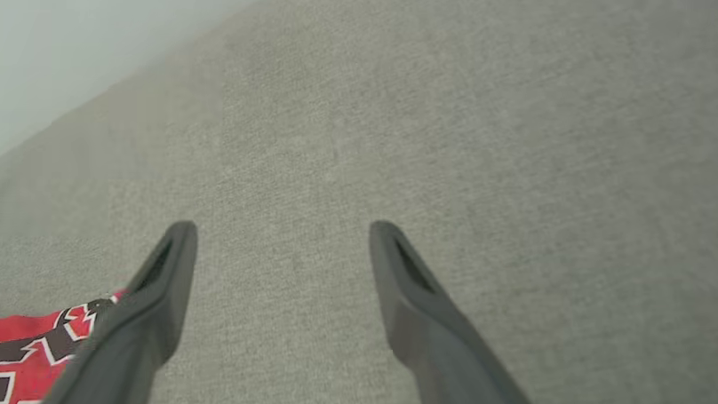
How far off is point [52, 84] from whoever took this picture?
Point [52, 84] sits about 62.4 centimetres away.

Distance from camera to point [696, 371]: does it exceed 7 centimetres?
yes

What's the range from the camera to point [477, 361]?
About 7.5 centimetres from the camera.

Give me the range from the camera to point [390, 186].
I'd say 21.6 centimetres.

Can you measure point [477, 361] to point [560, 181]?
13.5 centimetres

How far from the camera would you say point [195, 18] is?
I'd say 58.2 centimetres.

